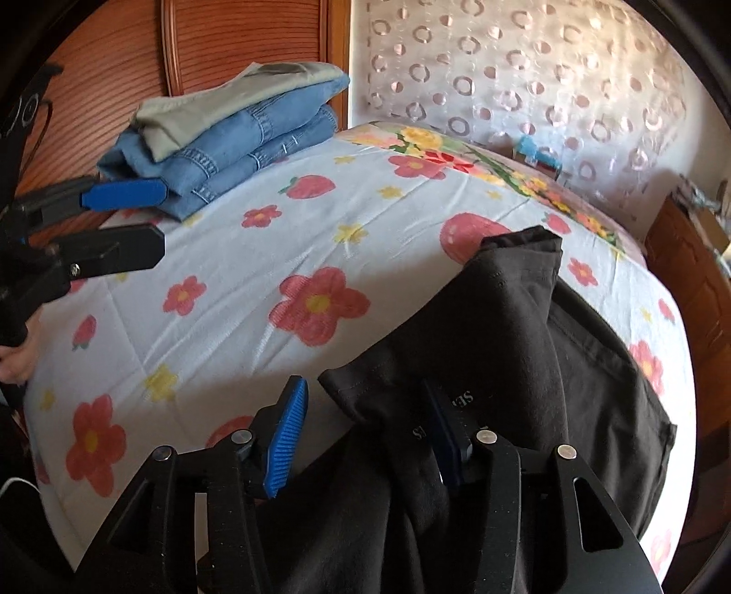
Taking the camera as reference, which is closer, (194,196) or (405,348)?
(405,348)

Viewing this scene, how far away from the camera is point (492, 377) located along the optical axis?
0.350ft

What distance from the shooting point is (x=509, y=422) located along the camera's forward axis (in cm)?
9.7

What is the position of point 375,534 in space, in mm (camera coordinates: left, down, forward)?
(-4, 80, 82)

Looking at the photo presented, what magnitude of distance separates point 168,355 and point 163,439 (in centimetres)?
4.5

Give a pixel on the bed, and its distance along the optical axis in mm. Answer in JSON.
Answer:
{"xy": [238, 256], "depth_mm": 170}

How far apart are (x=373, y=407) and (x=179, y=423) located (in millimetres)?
89

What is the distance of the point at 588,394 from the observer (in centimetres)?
12.1

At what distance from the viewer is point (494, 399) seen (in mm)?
104

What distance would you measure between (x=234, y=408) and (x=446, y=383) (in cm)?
9.2

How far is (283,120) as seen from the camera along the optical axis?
20.9 cm

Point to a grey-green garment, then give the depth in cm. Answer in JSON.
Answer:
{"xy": [219, 103], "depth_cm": 17.3}

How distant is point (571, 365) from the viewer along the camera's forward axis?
0.430 ft

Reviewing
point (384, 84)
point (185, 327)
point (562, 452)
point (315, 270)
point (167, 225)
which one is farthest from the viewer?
point (384, 84)

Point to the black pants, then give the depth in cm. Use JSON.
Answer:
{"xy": [516, 329], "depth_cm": 10.6}

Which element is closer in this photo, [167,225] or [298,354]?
[298,354]

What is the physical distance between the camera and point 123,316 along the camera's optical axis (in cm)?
13.6

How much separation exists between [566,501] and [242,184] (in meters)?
0.293

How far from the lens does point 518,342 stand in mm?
105

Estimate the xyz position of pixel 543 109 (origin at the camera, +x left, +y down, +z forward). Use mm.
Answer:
(-1077, -1233, 1149)
